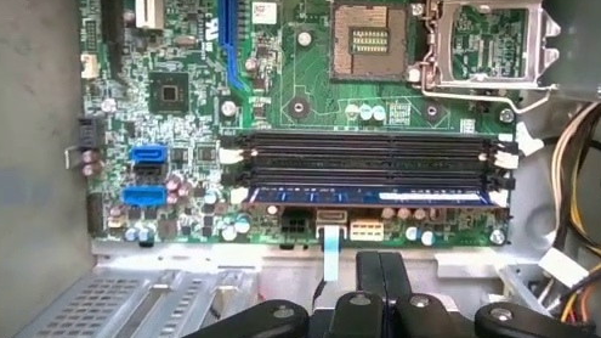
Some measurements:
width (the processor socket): 4 cm
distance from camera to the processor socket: 26 cm
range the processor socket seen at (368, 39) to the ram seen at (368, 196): 9 cm
